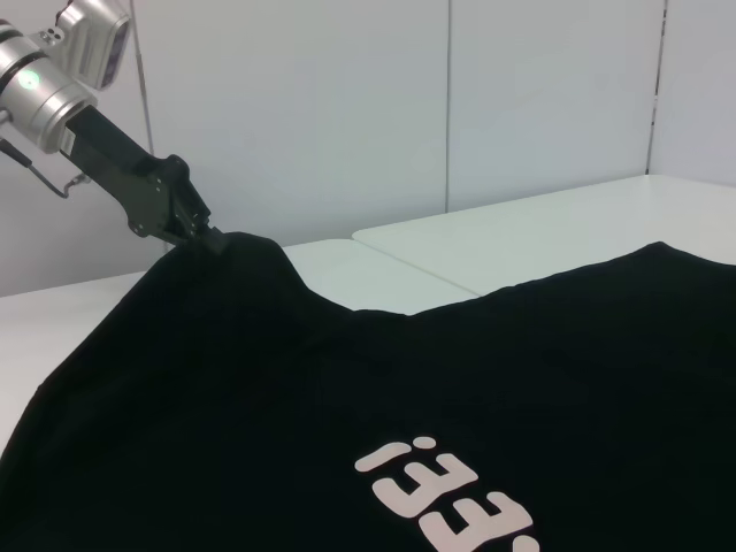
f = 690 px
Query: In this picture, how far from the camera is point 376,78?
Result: roughly 916 millimeters
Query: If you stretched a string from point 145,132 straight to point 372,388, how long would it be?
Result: roughly 476 millimeters
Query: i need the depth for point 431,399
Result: roughly 476 millimeters
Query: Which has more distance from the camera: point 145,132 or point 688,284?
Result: point 145,132
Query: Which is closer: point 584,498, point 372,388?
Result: point 584,498
